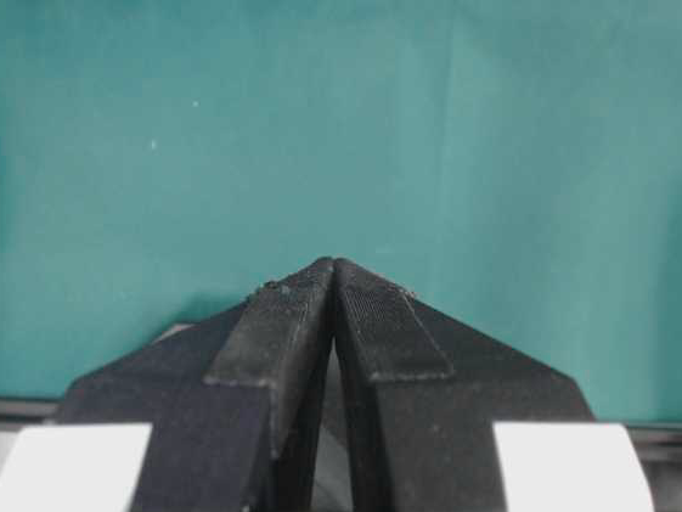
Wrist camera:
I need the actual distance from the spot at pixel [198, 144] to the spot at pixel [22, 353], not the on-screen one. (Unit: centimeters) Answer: roughly 14.7 centimeters
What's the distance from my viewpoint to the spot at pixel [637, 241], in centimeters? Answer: roughly 42.9 centimeters
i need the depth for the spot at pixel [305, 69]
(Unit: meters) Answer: roughly 0.398 meters
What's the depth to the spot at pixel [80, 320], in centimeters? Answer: roughly 41.0 centimeters
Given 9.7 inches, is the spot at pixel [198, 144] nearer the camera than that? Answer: no
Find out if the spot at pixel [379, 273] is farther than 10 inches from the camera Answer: yes
